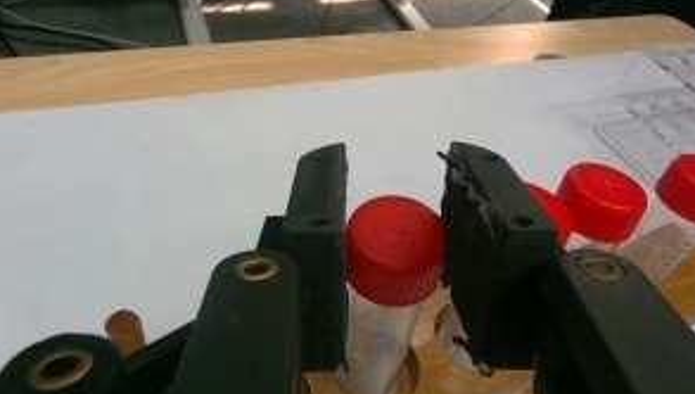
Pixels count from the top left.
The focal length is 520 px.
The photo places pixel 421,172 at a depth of 326mm.
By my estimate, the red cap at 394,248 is 92mm from the camera.
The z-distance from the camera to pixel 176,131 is 320mm.
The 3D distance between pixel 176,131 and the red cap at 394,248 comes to 260mm.
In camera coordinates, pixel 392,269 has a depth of 88mm.
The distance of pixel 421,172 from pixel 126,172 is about 175mm.
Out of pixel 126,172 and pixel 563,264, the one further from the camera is pixel 126,172.
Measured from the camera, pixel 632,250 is 162mm away.
